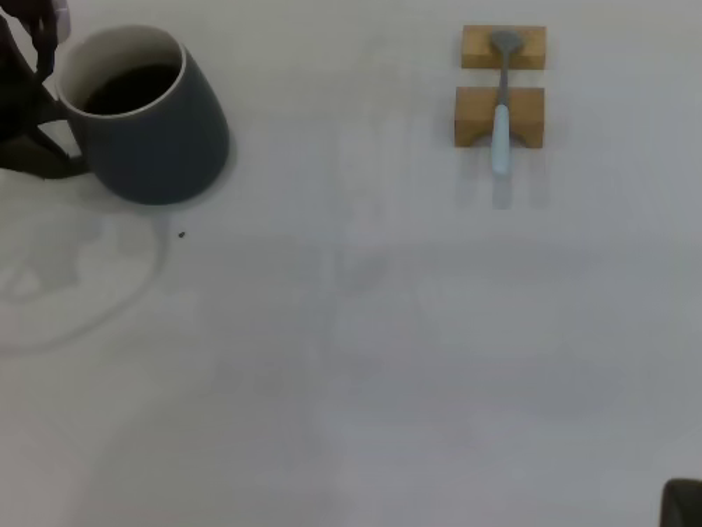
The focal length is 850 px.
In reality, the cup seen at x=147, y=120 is 8.6 centimeters wide.
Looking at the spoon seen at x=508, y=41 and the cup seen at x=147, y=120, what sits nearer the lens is the cup.
